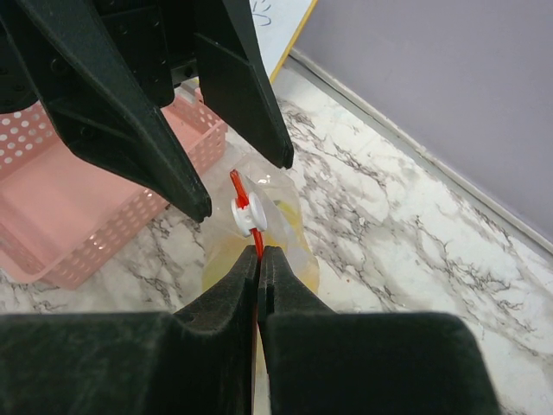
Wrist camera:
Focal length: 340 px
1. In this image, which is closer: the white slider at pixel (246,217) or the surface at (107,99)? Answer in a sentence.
When the white slider at pixel (246,217) and the surface at (107,99) are compared by distance to the camera, the closer is the surface at (107,99).
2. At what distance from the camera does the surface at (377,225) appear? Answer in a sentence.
The surface at (377,225) has a depth from the camera of 47 centimetres.
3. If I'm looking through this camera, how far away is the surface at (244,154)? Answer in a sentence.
From where the picture was taken, the surface at (244,154) is about 50 centimetres away.
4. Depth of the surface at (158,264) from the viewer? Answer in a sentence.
The distance between the lens and the surface at (158,264) is 42 centimetres.
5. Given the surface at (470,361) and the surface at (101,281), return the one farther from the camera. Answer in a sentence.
Between the surface at (470,361) and the surface at (101,281), the greater distance from the camera belongs to the surface at (101,281).
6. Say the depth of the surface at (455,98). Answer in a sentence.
Looking through the camera, the surface at (455,98) is about 47 centimetres away.
